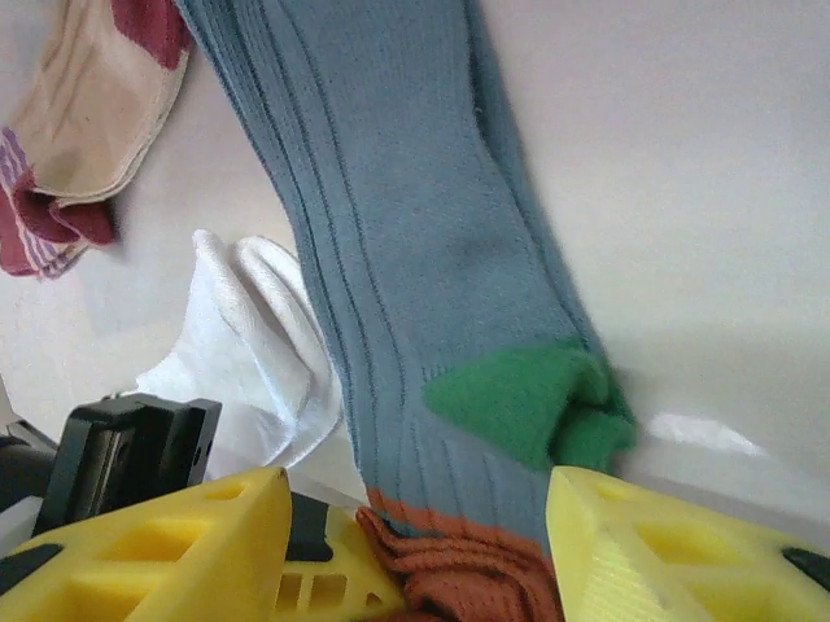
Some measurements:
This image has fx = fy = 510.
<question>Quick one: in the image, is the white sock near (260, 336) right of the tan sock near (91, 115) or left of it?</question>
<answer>right</answer>
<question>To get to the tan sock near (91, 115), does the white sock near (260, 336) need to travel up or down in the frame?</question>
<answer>up</answer>
